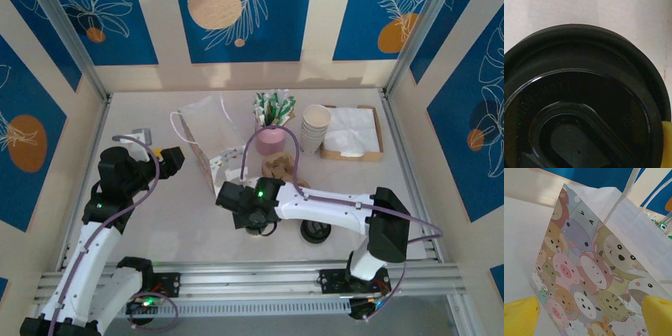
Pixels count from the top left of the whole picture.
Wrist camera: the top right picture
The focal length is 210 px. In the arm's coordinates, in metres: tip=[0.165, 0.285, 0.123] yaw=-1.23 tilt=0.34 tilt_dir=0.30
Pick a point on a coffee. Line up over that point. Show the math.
Coffee: at (573, 115)
Going straight down, the gripper lands at: (575, 130)
Error right in the picture ~ -0.001 m
Error up in the picture ~ 0.012 m
Picture right, in the arm's axes = (cos(yaw), sin(yaw)) = (cos(-1.23), sin(-1.23)) = (0.334, -0.942)
Picture up, in the arm's axes = (-sin(yaw), cos(yaw)) = (0.942, 0.334)
Move = error right * picture right + error up * picture up = -0.001 * (0.334, -0.942) + 0.012 * (0.942, 0.334) = (0.011, 0.005) m
Target = tip + move = (0.165, 0.285) + (0.011, 0.005) = (0.176, 0.290) m
Length of the move = sqrt(0.011**2 + 0.005**2) = 0.012 m
Lined up before moving (within 0.02 m)? 0.012 < 0.02, so yes
